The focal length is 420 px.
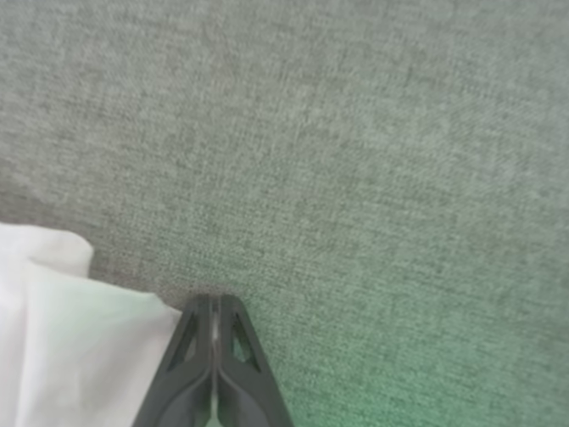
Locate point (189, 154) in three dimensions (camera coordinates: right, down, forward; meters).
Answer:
(-0.020, -0.012, 0.086)

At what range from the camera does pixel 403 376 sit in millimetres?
89

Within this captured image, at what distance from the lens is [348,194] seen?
9.0 centimetres

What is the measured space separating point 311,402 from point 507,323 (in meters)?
0.043

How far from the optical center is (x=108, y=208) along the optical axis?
83mm

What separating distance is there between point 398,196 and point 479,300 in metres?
0.027

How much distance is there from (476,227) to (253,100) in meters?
0.053

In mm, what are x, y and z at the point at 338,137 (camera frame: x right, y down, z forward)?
(11, -16, 91)

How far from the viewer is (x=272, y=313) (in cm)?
8.6

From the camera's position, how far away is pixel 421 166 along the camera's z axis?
0.305 ft

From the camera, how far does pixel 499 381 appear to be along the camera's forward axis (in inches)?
3.62

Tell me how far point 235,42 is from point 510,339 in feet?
0.276

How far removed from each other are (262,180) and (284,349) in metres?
0.035

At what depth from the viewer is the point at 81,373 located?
7.8 cm

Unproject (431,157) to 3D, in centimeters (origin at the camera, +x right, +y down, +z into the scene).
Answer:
(3.0, -1.1, 9.3)

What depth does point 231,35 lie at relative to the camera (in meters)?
0.090

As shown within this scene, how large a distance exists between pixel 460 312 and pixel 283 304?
36mm

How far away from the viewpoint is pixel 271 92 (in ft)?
0.295
